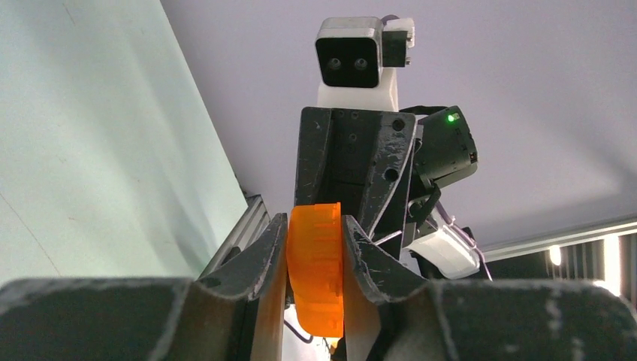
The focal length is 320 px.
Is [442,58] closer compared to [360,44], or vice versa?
[360,44]

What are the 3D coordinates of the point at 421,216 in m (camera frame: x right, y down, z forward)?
(0.103, 0.036, 0.329)

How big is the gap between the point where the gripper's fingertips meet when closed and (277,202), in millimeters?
685

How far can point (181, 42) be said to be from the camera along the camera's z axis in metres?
0.669

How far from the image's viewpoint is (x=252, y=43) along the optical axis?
27.17 inches

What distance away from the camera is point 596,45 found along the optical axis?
0.619m

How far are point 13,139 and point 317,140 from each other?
292 mm

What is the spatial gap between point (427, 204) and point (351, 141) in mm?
145

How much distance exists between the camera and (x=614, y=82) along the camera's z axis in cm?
64.0

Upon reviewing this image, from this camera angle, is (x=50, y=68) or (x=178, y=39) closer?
(x=50, y=68)

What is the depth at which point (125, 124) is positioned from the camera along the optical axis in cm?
43.6

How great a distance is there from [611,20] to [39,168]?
0.915 meters

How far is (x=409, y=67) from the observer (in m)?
0.665

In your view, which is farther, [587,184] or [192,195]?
[587,184]

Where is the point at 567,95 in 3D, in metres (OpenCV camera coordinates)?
(0.506, -0.174, 0.657)

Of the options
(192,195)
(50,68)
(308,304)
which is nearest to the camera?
(308,304)

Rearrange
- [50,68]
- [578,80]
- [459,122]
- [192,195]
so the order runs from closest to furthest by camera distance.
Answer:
[459,122] → [50,68] → [192,195] → [578,80]

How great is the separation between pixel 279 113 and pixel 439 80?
35.2cm

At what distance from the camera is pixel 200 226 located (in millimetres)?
545

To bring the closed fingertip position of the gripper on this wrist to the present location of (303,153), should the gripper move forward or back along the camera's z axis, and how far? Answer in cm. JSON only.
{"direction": "forward", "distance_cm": 6.1}

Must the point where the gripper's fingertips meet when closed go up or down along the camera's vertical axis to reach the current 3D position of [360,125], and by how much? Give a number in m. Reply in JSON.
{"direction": "up", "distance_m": 0.056}

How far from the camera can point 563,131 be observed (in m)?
0.683

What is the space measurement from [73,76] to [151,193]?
0.168m

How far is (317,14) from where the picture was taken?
0.661 meters

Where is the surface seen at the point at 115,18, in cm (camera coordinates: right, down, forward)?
(-30.4, -24.0, 47.3)

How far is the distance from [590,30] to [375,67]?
2.148ft

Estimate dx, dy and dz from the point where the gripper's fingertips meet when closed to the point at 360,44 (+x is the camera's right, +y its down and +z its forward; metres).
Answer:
(0.026, -0.105, 0.054)
